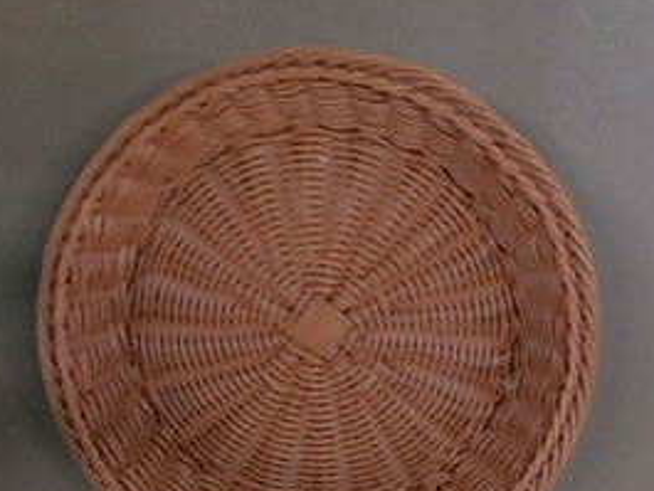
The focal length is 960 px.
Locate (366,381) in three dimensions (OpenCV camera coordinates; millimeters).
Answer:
(23, 78, 542)

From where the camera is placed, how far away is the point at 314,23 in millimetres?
533

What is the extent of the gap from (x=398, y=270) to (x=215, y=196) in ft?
0.356

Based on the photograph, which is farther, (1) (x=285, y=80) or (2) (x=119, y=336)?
(2) (x=119, y=336)

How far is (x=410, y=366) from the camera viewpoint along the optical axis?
53.8 centimetres

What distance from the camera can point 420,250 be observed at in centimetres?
53.0

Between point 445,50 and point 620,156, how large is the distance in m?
0.112

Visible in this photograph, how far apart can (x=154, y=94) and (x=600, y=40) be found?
243mm

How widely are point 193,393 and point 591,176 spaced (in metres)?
0.255

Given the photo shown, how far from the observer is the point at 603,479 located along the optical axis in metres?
0.551

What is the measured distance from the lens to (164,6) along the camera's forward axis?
537 millimetres

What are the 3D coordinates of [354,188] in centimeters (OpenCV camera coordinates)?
(1.5, -2.9, 52.9)

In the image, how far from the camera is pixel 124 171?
50.5 centimetres

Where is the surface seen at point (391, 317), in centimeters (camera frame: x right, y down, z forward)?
(3.6, 4.1, 53.6)

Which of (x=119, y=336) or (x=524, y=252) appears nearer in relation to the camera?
(x=524, y=252)

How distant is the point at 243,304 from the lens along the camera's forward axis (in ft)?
1.783

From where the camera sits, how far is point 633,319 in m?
0.540

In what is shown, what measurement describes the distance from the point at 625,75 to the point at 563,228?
10.2 centimetres

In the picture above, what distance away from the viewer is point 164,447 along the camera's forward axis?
21.48 inches

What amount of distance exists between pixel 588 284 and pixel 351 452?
0.548 ft
